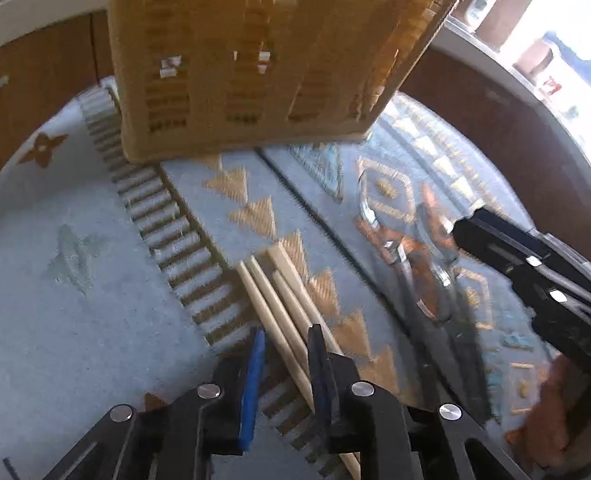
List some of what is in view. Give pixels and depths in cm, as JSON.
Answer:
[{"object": "patterned blue-grey woven cloth", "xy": [68, 311], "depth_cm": 10.4}, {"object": "pale wooden chopsticks", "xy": [283, 302], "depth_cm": 13.9}]

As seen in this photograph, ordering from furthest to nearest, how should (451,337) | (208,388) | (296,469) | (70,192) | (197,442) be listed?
(451,337), (70,192), (296,469), (208,388), (197,442)

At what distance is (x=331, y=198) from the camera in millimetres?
180

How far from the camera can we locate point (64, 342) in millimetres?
97

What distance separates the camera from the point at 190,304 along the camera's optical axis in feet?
0.41

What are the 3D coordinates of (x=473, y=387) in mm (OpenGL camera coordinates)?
(121, -95, -147)

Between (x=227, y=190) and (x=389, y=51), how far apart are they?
13.0cm

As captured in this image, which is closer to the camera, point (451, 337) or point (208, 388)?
point (208, 388)

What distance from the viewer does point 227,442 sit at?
6.0cm

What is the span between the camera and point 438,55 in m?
0.37

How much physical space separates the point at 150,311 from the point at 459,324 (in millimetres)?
186

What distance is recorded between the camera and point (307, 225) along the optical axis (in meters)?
0.17

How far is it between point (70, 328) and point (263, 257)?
0.11 metres

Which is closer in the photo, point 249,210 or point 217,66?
point 217,66

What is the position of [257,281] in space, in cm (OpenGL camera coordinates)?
(-1.9, -2.0, -14.0)

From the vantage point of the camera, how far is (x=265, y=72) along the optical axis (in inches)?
5.23

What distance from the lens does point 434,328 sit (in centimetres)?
15.8

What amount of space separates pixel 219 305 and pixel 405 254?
12.0cm
